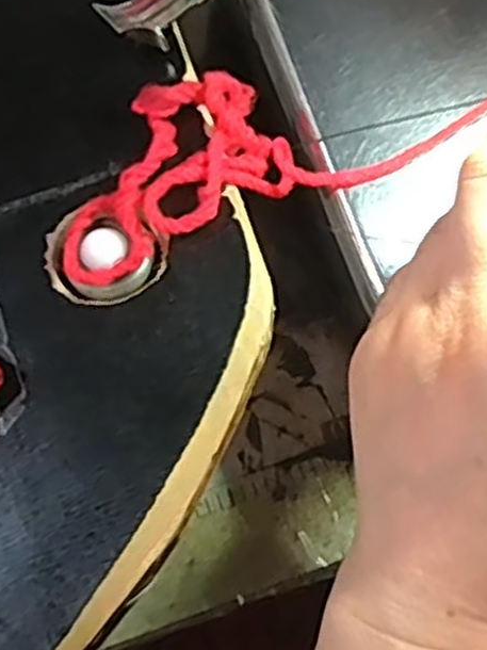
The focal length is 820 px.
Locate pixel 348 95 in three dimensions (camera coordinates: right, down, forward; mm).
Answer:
(34, -73, 263)

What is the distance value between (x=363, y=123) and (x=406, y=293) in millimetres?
73

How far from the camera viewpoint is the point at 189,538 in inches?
12.83

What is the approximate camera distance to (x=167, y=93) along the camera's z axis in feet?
0.826

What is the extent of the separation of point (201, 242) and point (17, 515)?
94 mm

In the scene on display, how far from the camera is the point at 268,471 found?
13.00 inches

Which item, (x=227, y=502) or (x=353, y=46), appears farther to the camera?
(x=227, y=502)

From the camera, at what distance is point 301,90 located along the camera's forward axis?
267 millimetres

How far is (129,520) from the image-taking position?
0.225m

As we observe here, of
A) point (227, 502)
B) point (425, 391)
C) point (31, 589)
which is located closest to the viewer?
point (425, 391)

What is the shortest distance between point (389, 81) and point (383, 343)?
9.9 centimetres

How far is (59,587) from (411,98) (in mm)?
181

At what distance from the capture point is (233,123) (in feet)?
0.829

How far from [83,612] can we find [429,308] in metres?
0.120

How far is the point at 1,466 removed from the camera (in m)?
0.234

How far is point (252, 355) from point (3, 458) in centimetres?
7.5

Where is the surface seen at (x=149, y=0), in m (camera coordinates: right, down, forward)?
(-0.030, -0.104, 0.270)

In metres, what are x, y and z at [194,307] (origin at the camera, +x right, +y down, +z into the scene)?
(-0.014, -0.005, 0.240)

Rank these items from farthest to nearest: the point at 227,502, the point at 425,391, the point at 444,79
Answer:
the point at 227,502
the point at 444,79
the point at 425,391

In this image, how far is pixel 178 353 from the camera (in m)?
0.235

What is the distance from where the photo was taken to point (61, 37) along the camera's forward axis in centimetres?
27.3

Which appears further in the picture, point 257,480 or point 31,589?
point 257,480

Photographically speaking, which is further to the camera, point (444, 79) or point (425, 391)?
point (444, 79)
